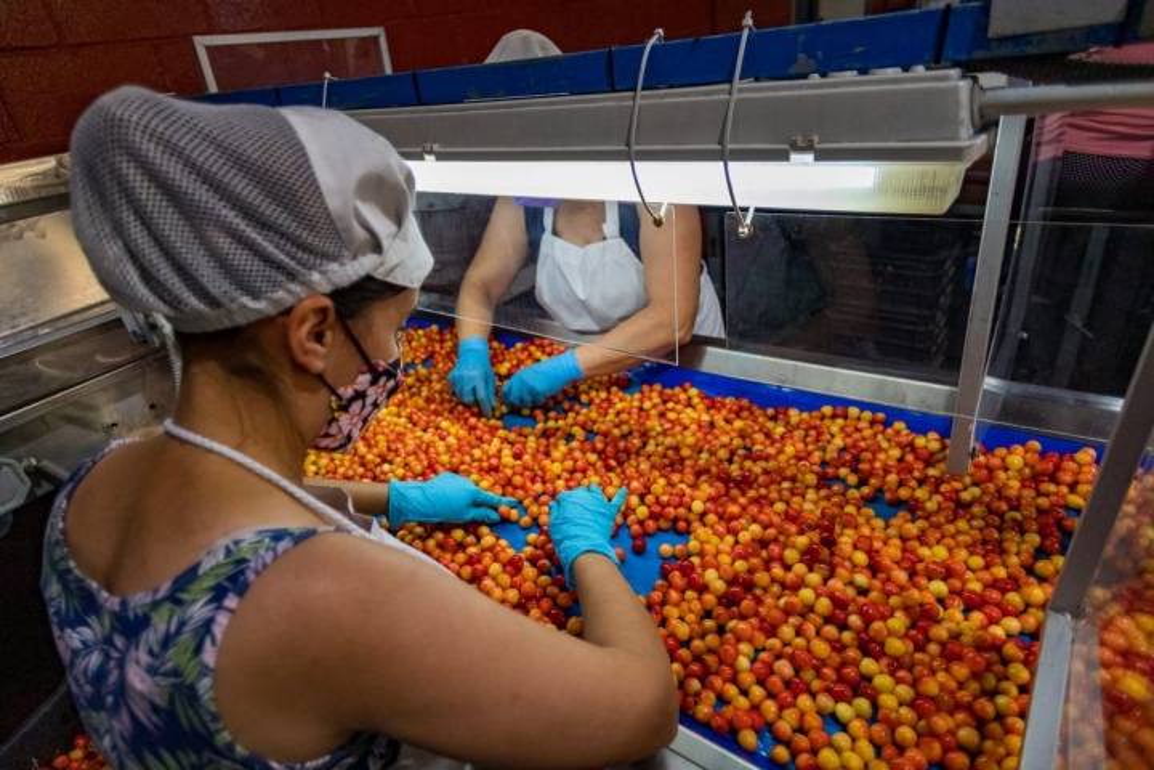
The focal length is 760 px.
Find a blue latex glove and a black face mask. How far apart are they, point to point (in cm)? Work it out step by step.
Blue latex glove: pixel (443, 501), depth ~ 117.4 cm
Black face mask: pixel (358, 398), depth ~ 72.5 cm
Difference in the image plane ~ 16.6 cm
Depth difference = 117.4 - 72.5 = 44.9 cm
Total distance = sqrt(difference in the image plane**2 + depth difference**2) = sqrt(16.6**2 + 44.9**2) = 47.9 cm
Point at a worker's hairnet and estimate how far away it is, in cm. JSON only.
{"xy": [236, 206], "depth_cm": 53.0}
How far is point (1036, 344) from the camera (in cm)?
105.3
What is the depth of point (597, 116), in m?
0.734
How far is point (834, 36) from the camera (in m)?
0.636
